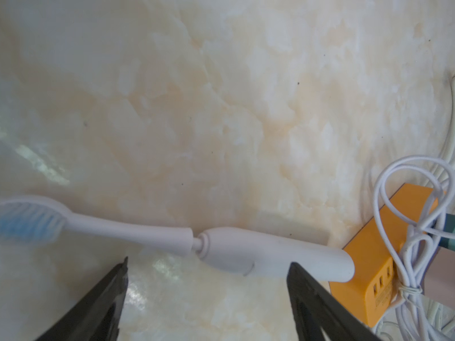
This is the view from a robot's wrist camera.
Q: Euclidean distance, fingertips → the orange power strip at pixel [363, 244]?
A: 17.6 cm
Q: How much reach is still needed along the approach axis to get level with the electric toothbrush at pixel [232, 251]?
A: 1.3 cm
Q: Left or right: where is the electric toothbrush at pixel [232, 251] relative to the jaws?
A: right
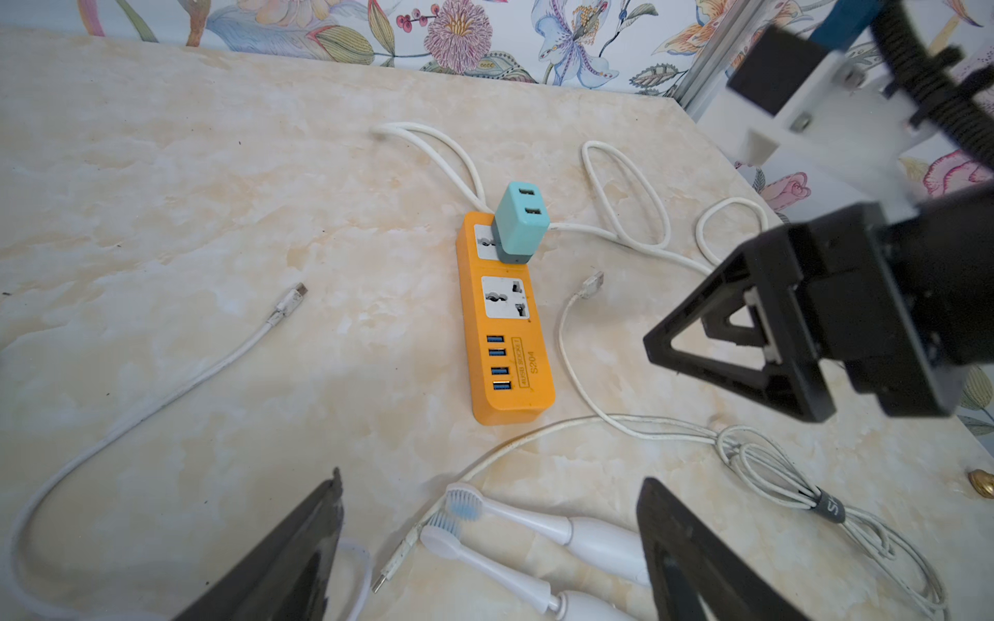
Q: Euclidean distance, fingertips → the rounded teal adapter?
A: 18.1 cm
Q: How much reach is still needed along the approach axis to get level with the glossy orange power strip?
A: 13.8 cm
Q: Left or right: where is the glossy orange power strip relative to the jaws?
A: right
